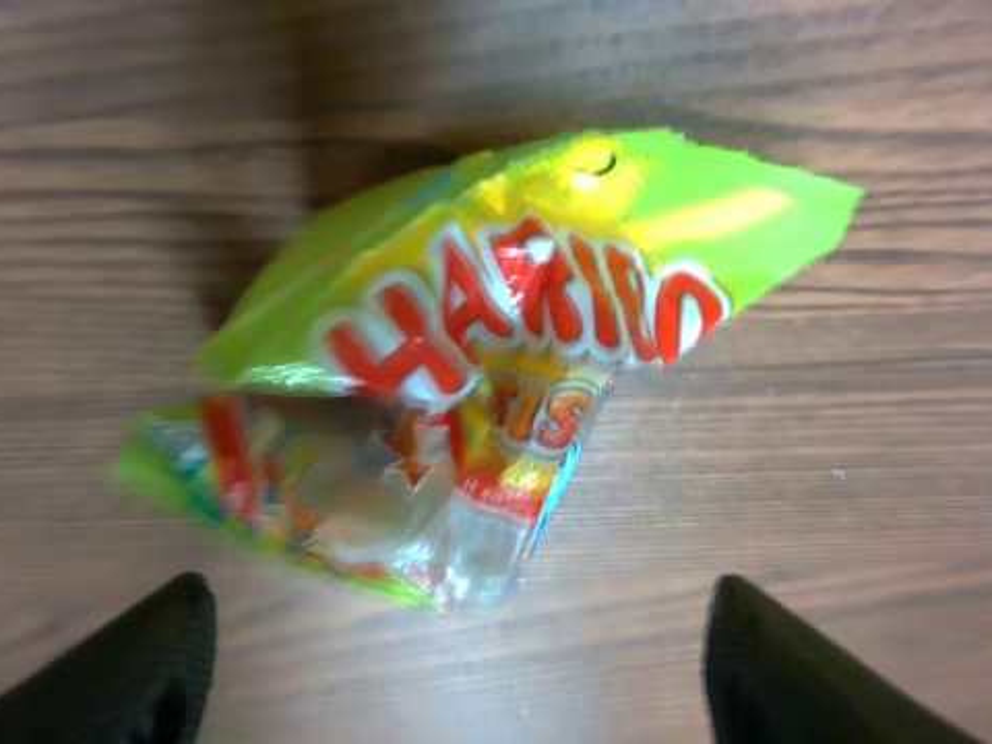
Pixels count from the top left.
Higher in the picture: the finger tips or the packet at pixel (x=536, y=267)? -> The packet at pixel (x=536, y=267)
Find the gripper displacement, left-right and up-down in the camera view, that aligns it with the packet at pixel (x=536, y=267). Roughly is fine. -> Right: 2 centimetres, then up: 4 centimetres
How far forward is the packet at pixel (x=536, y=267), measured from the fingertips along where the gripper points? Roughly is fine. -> 4 centimetres
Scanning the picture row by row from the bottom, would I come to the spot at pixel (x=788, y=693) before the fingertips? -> Yes
